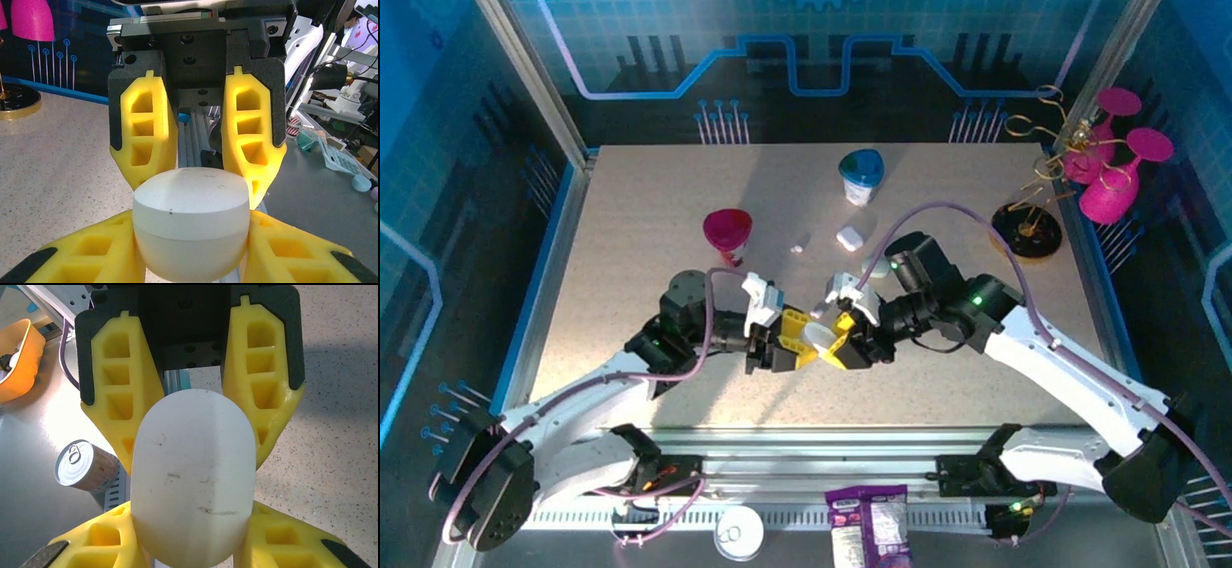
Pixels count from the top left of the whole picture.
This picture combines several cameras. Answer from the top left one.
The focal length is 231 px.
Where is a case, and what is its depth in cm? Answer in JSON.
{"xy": [190, 218], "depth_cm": 6.1}
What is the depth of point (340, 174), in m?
0.666
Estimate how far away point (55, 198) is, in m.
0.359
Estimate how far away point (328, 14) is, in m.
0.343
